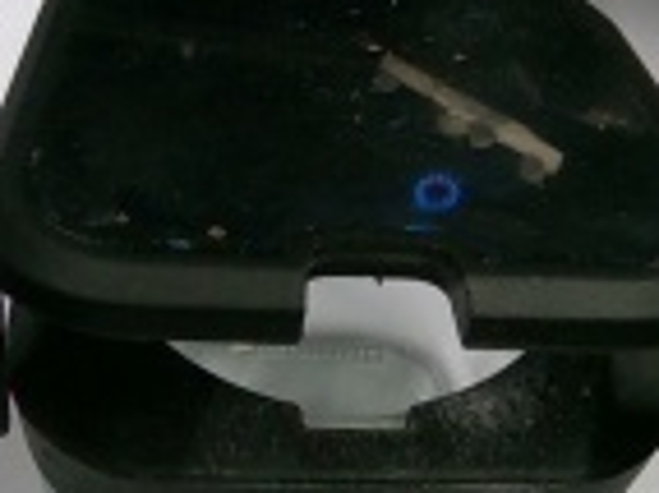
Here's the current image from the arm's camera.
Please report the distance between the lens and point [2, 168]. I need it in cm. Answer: 8.7
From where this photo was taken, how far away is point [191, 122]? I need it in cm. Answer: 9.3
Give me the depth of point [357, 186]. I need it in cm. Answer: 8.8
